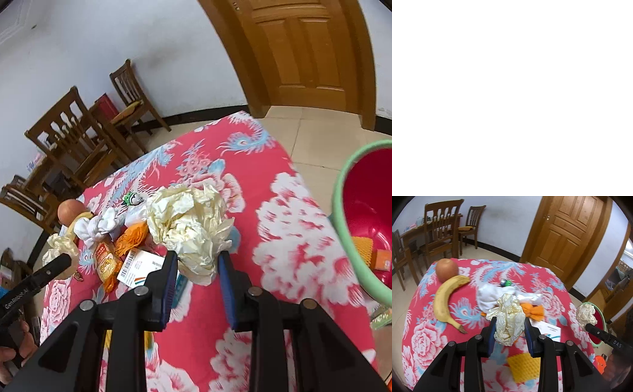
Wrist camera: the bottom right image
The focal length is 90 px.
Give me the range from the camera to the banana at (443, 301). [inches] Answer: 6.2in.
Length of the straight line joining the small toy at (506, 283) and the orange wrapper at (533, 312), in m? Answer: 0.117m.
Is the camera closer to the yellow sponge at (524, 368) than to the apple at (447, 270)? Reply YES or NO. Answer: YES.
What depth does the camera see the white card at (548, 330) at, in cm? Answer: 19.0cm.
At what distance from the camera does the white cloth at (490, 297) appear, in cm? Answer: 16.8cm.
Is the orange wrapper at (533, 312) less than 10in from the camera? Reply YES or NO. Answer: YES.
